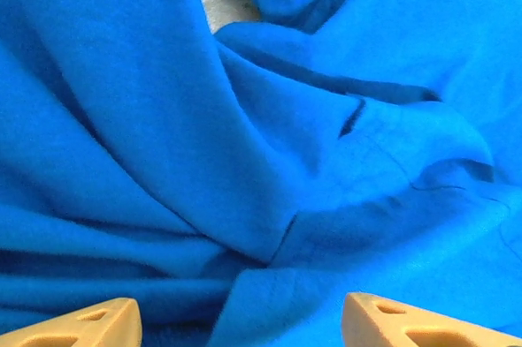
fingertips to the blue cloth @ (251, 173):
41 mm
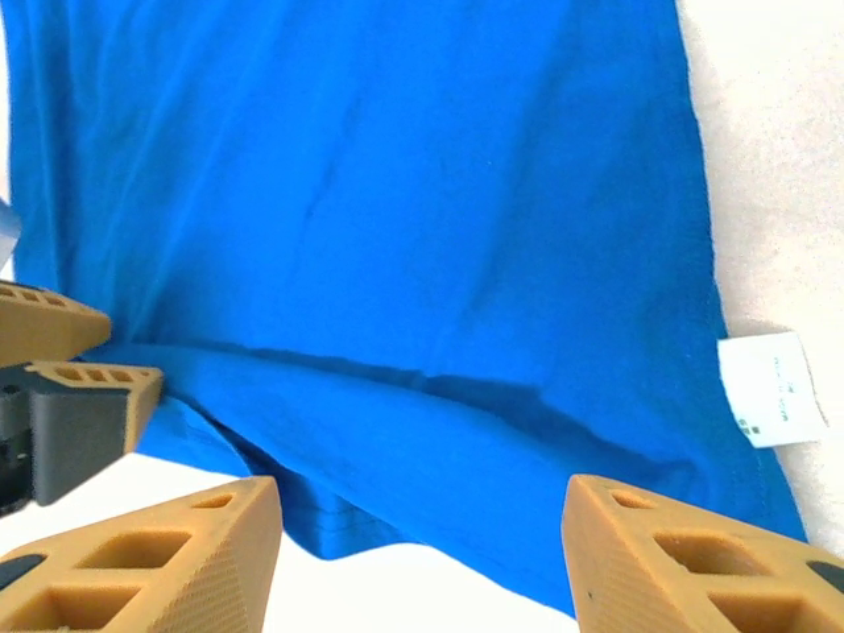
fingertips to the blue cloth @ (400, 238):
135 mm
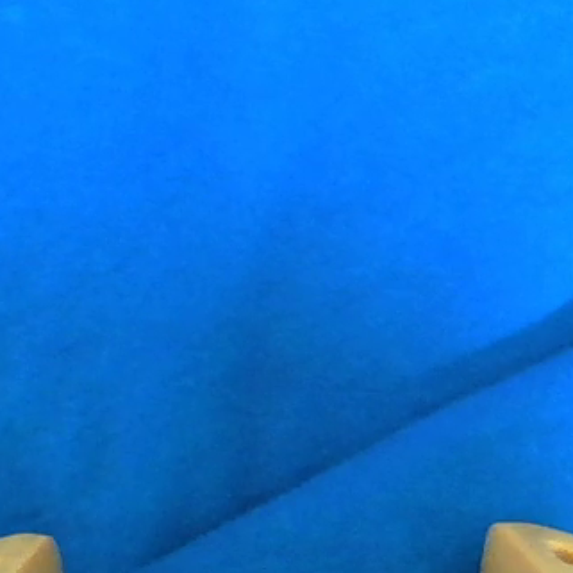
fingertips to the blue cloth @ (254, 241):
43 mm
